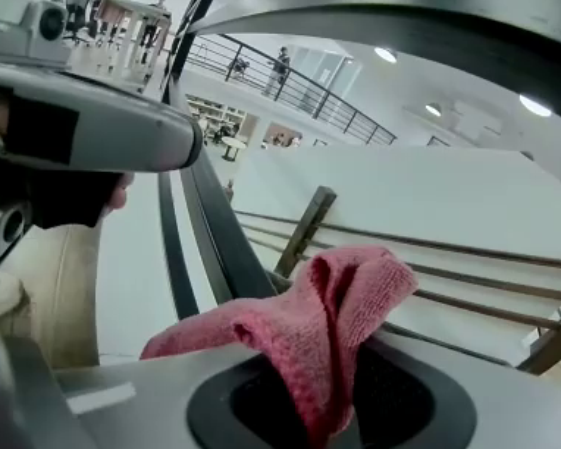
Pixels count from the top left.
- nearer item, the point at x=317, y=185 vs the point at x=351, y=103: The point at x=317, y=185.
- nearer item, the point at x=325, y=94 vs the point at x=478, y=82: The point at x=478, y=82.
- nearer item, the point at x=500, y=168 vs the point at x=222, y=166: The point at x=500, y=168.
- depth at the point at x=295, y=143: 8.27 m.
- dist the point at x=317, y=185 to the point at x=325, y=94: 4.30 m.
